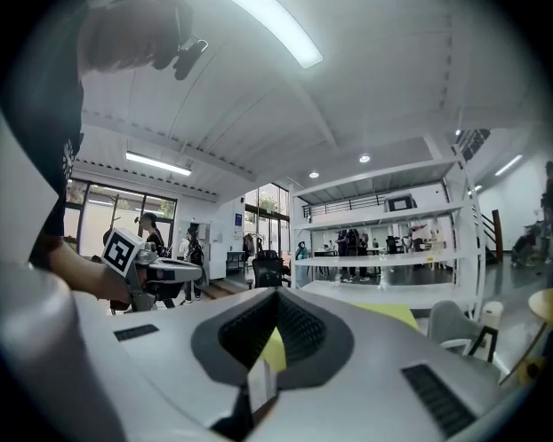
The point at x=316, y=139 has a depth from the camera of 1.973 m.
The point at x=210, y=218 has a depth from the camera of 4.119 m.
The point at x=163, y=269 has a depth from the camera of 0.184 m.
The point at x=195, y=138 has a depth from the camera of 1.794 m.
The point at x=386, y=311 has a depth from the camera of 0.573 m.
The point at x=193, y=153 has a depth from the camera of 2.036 m.
